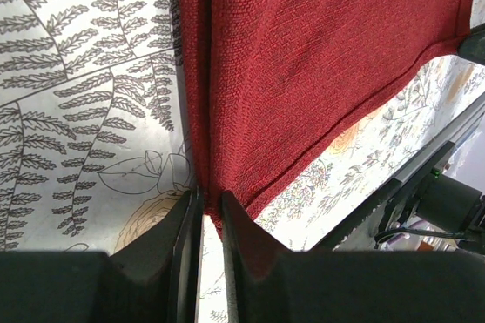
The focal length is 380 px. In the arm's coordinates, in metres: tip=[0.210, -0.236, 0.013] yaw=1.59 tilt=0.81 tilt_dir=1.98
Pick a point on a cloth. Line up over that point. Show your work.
Cloth: at (321, 14)
Going straight down, the gripper lands at: (208, 193)
Error right in the picture ≈ 0.063 m
Error up in the picture ≈ 0.059 m
Picture right, in the arm's axes = (cos(yaw), sin(yaw)) = (cos(1.59), sin(1.59)) = (-0.019, 1.000)
Picture up, in the arm's axes = (-sin(yaw), cos(yaw)) = (-1.000, -0.019)
Move = error right * picture right + error up * picture up = 0.063 * (-0.019, 1.000) + 0.059 * (-1.000, -0.019) = (-0.060, 0.062) m
Target = tip + move = (0.210, -0.236) + (-0.060, 0.062) = (0.150, -0.174) m
Length of the move = sqrt((-0.060)^2 + 0.062^2) = 0.086 m
Already lined up (within 0.02 m)? 0.086 >= 0.02, so no
